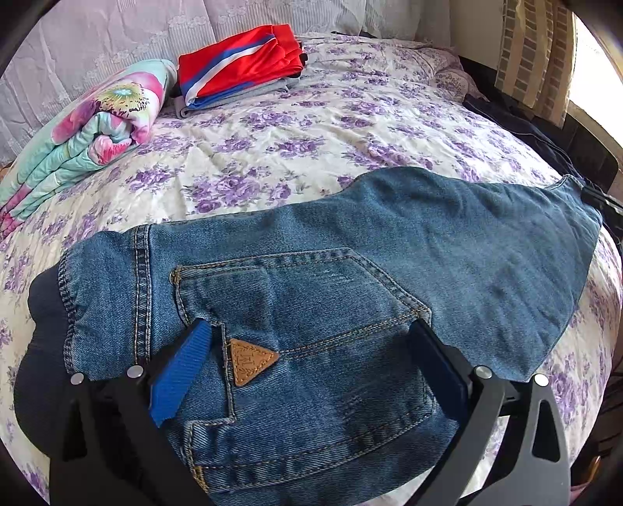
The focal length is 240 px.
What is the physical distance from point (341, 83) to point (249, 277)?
1.743 feet

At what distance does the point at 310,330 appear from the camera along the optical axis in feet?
0.349

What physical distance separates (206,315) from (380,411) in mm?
89

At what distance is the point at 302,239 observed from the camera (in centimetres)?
13.0

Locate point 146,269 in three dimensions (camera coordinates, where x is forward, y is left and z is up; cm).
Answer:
(9.9, 8.0, -0.6)

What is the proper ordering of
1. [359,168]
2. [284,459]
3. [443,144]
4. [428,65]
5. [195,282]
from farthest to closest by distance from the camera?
[428,65] > [443,144] > [359,168] > [195,282] > [284,459]

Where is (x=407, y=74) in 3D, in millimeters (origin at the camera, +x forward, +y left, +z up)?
(520, -291, 543)

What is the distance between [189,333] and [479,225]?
21.3 cm

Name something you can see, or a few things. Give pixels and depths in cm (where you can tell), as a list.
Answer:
- folded floral blanket (90,129)
- purple floral sheet (331,129): 27.6 cm

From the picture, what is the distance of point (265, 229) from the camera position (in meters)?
0.127

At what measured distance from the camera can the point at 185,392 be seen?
2.86 inches

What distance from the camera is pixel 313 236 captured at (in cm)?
13.3

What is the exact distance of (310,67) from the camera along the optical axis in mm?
479

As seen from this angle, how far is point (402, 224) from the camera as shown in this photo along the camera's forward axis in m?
0.145

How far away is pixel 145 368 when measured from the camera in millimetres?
63

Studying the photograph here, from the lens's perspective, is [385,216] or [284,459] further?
[385,216]

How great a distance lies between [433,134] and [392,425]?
36.4 cm

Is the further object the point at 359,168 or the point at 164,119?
the point at 164,119
